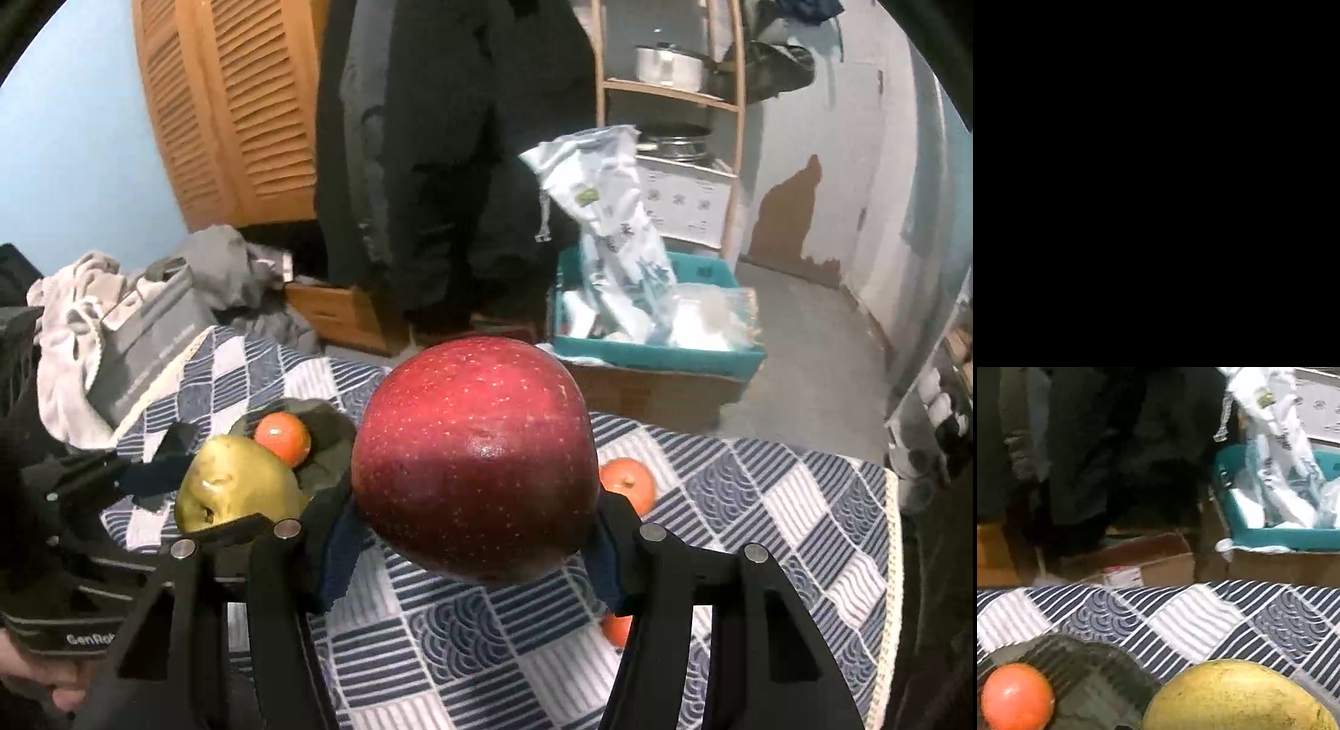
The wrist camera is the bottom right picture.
Checking: how far is pixel (1084, 594) from my camera right now in cm? Leave out the unit.
Answer:
40.3
Need the camera-distance difference: pixel (1176, 557) minus pixel (1218, 378). Give it in cm. Leave out the unit.
Answer:
21.3
Between pixel (1284, 561) and pixel (1220, 460), which is at greater depth?
Answer:
pixel (1220, 460)
is pixel (998, 551) closer than 100 centimeters to the camera
Answer:
Yes.
What's the range from the camera to pixel (1201, 435) in cm? Leave out the unit.
Answer:
61.8
Estimate the distance that separates pixel (1220, 460) and pixel (1218, 378). Give it in cm. Leave out the unit.
Answer:
16.6
